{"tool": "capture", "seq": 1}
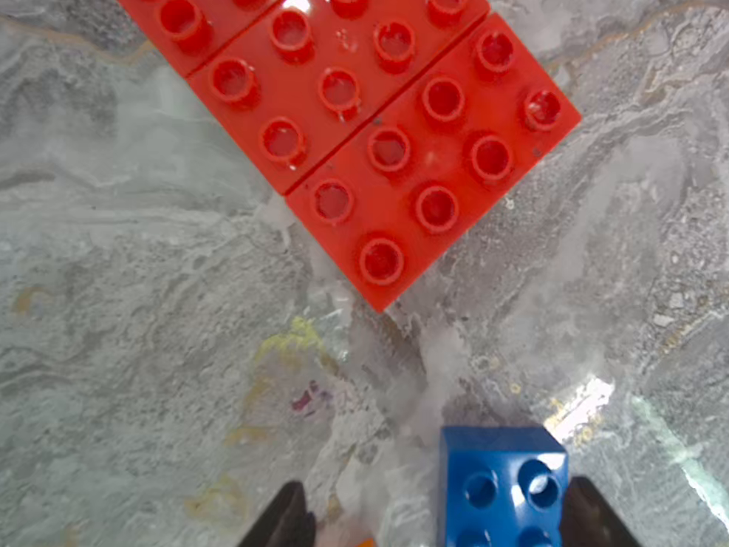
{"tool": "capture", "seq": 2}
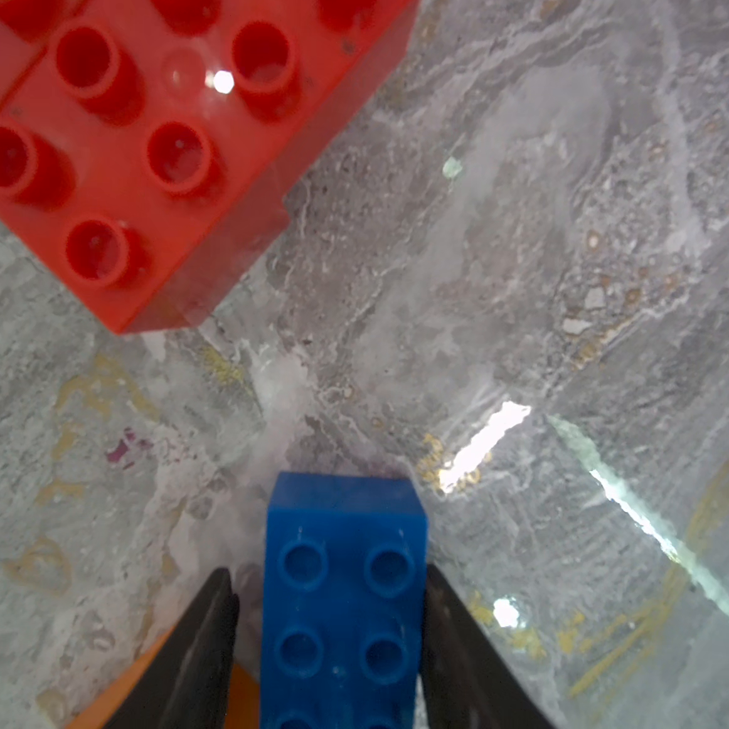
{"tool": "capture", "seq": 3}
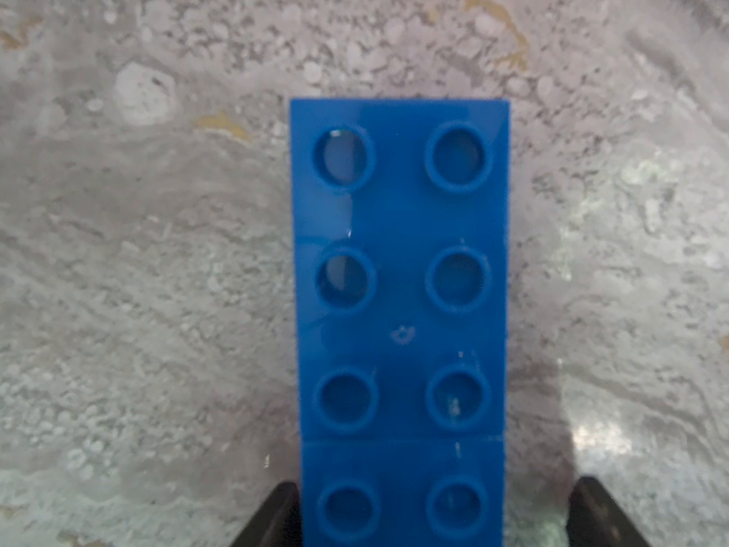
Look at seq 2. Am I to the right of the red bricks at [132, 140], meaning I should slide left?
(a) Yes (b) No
a

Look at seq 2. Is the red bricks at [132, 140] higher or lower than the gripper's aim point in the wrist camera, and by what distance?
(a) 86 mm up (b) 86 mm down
a

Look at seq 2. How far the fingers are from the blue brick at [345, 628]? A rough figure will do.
14 mm

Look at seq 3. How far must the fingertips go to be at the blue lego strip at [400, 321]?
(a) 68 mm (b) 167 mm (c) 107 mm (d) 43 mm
d

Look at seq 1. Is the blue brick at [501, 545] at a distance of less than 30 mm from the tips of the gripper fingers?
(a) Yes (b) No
b

